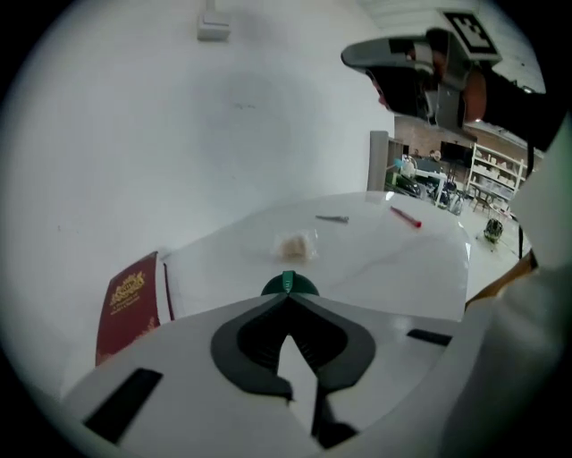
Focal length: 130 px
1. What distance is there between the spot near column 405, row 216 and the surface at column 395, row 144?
1060 millimetres
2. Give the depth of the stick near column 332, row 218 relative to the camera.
350 millimetres
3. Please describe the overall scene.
A dark gripper extends over a white table beside a white wall, with a dark red booklet bearing a gold crest on the left. Several small items, including a red pen-like object and a small clear packet, lie on the table. A second robotic gripper is visible at the upper right, and a cluttered room with white shelves appears in the background.
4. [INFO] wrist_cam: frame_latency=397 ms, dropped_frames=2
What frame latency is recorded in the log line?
397 ms
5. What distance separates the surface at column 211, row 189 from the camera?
318 millimetres
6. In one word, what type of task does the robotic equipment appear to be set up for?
Manipulation
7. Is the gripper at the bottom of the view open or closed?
The tips of the gripper appear to be partly open.
